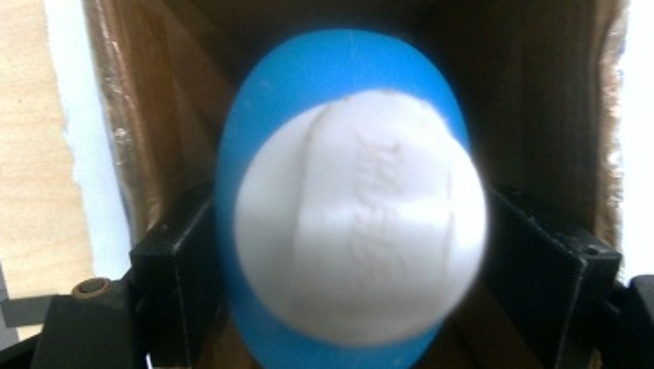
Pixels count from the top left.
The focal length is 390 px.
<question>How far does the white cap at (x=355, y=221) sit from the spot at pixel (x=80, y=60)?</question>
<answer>0.245 metres.</answer>
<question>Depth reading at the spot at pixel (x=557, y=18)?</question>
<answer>0.089 metres.</answer>
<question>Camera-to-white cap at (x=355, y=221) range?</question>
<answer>0.068 metres.</answer>
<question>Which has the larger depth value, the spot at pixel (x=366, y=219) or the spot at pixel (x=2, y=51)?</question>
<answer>The spot at pixel (x=2, y=51).</answer>
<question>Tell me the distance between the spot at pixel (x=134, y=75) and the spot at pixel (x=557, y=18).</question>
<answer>0.093 metres.</answer>
